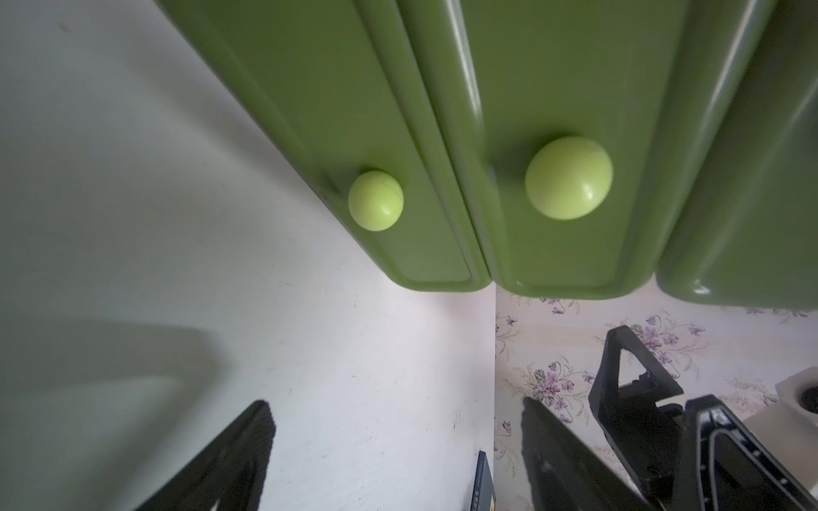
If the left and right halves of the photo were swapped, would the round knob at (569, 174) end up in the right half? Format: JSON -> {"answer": "no"}
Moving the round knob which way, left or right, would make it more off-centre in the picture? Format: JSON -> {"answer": "right"}
